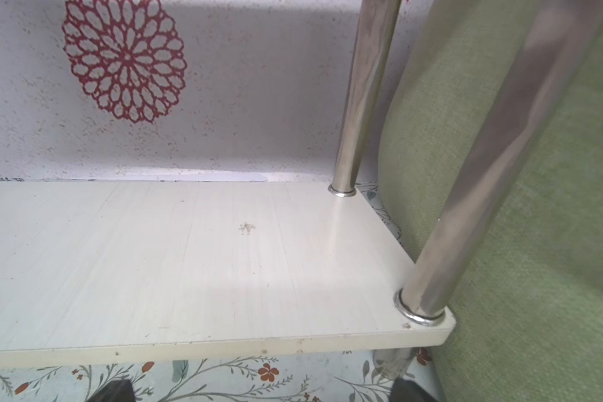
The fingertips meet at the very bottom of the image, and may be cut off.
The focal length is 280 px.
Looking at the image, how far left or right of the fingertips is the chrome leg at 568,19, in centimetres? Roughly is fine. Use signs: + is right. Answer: 11
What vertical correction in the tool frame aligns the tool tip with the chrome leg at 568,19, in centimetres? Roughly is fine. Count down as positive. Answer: -11
